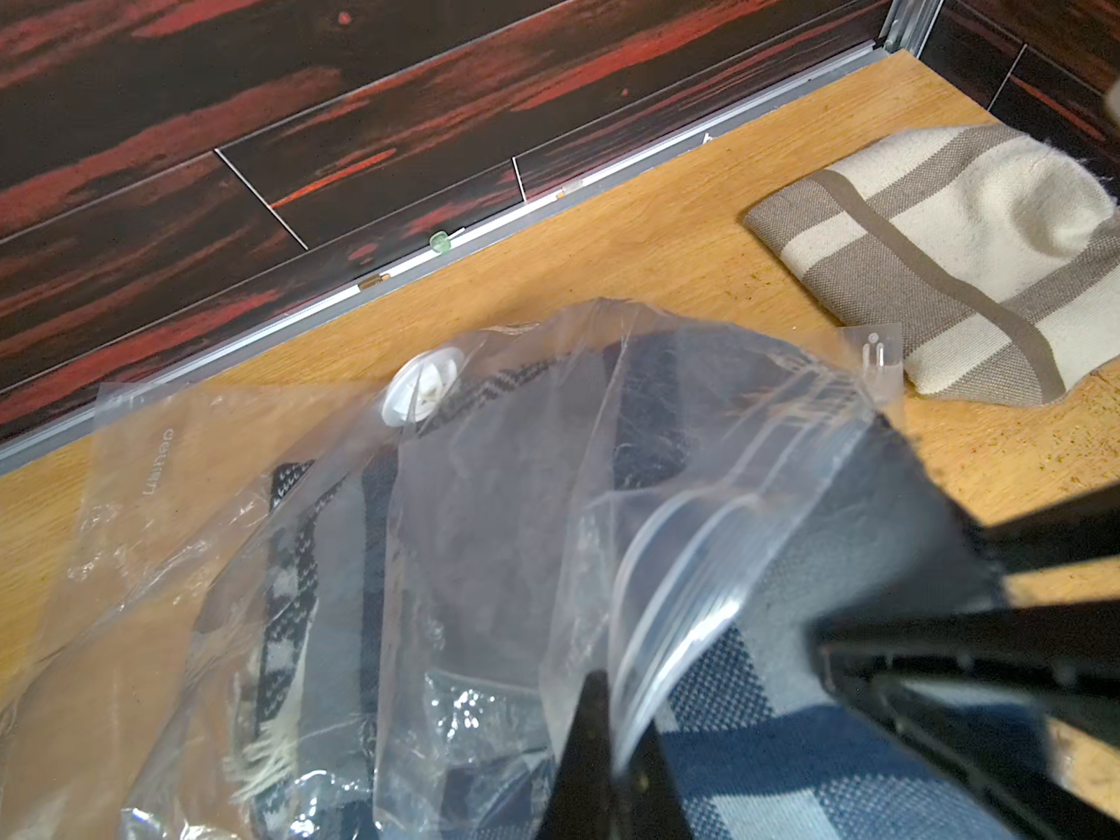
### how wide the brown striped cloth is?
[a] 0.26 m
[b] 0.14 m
[a]

